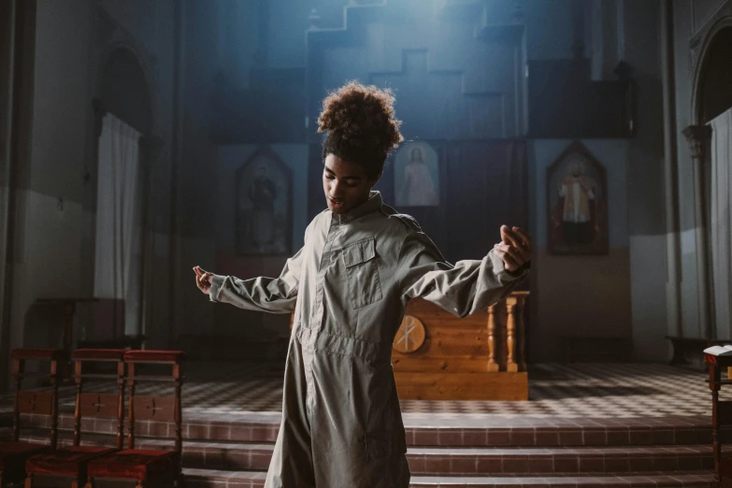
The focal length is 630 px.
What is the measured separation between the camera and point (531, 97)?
414 inches

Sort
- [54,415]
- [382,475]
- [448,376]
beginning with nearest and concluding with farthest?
[382,475] < [54,415] < [448,376]

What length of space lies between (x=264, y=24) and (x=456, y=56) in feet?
11.7

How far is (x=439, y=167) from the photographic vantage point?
34.5 ft

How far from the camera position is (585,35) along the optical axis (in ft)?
36.0

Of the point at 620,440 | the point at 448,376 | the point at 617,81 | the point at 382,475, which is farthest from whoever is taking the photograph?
the point at 617,81

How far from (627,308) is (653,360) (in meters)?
0.92

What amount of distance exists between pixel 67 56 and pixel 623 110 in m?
8.32

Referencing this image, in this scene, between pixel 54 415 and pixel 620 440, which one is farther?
pixel 620 440

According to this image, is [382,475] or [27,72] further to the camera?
[27,72]

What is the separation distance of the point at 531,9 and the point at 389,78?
2.77m

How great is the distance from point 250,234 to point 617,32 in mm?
7105

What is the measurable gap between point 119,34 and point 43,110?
2436mm

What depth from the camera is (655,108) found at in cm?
1034

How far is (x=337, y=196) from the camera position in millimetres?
1659

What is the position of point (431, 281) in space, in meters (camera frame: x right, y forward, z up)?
(0.15, 1.45, -0.09)

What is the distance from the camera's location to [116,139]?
895 cm

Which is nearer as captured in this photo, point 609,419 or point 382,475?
point 382,475

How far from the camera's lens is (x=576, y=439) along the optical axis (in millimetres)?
4305

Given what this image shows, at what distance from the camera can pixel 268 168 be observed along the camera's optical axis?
10922 millimetres

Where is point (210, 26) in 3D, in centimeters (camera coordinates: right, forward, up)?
(-274, 1111, 384)

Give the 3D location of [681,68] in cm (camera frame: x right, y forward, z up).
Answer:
(494, 984, 274)

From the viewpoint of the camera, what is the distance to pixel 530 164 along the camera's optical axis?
10.5 metres
